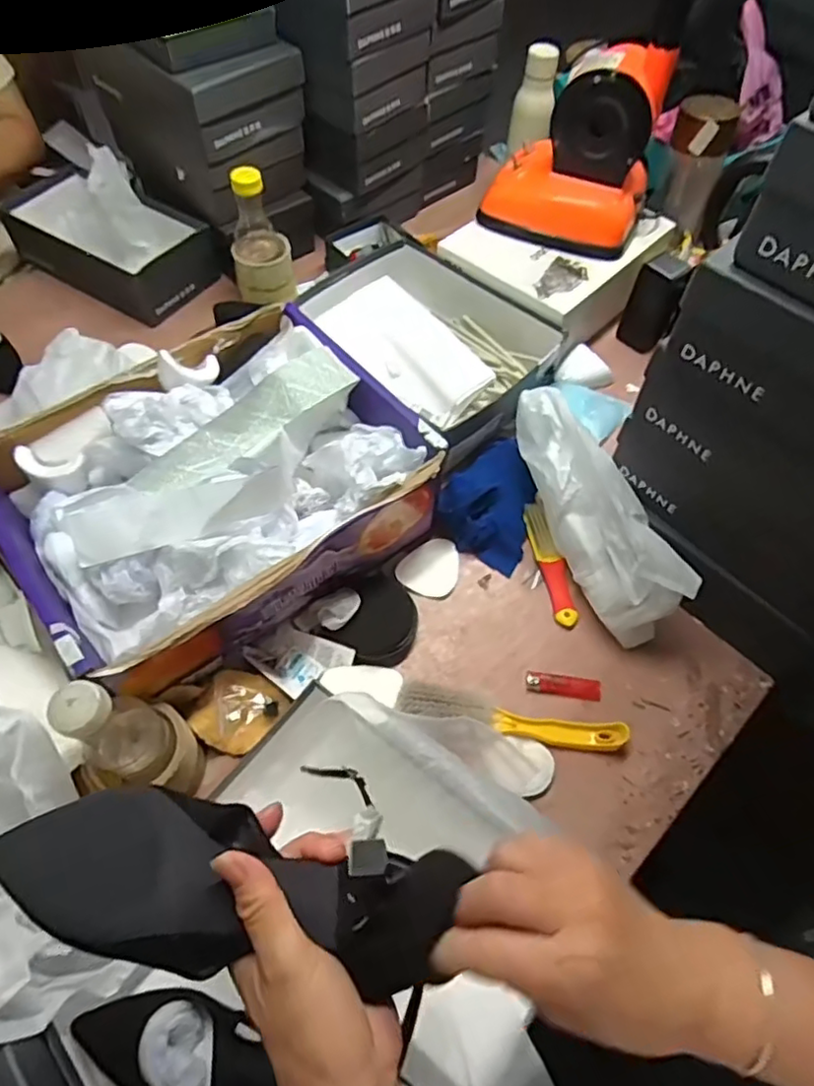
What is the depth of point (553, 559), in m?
0.724
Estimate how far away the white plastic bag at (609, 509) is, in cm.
68.5
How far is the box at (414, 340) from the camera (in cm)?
87.1
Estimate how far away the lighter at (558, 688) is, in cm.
67.5
